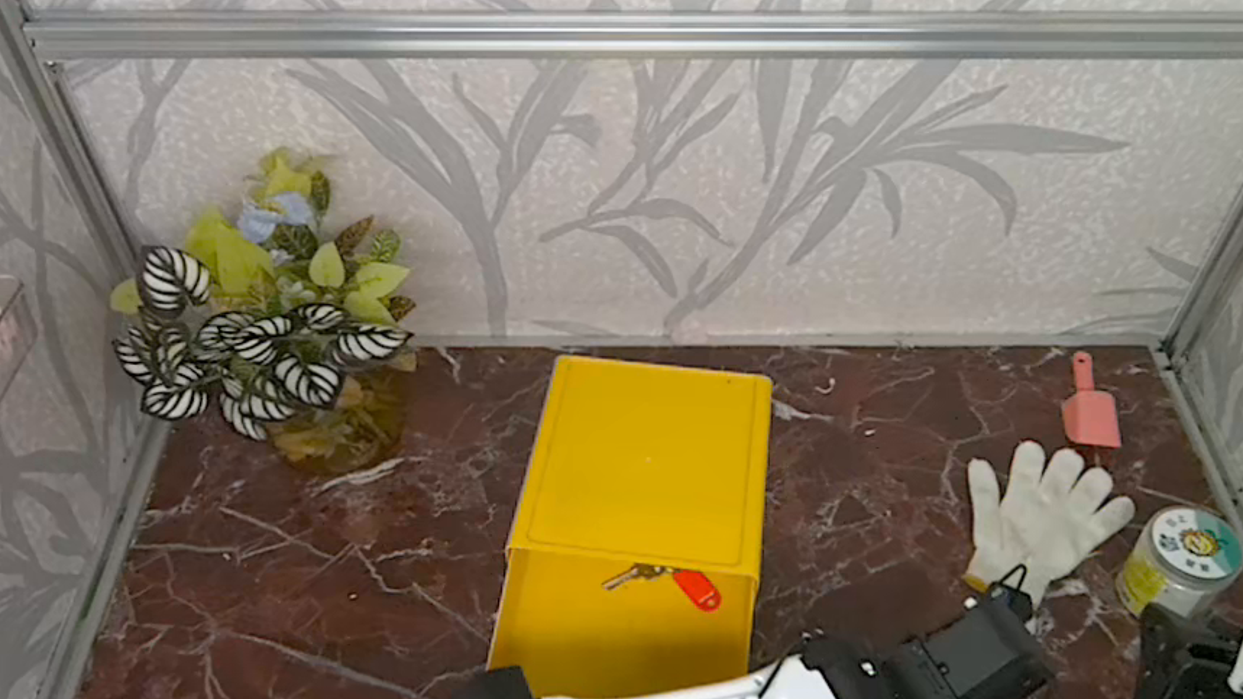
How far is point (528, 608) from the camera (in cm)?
83.5
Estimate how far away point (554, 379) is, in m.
0.898
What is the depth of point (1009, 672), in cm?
63.4
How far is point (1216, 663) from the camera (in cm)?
56.6
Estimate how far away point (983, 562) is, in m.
1.041
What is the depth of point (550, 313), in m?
1.238
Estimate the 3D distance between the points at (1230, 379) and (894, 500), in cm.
43.5
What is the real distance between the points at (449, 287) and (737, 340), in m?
0.337
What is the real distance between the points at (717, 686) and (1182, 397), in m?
0.904
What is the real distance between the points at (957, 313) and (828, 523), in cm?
34.5
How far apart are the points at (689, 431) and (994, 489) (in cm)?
41.1
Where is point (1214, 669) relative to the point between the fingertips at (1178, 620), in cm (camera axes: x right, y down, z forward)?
-3.5, 0.8, -10.4
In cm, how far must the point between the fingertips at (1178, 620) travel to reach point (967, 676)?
14.6
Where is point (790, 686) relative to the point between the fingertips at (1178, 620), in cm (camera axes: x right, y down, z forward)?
-25.4, 2.4, -7.5
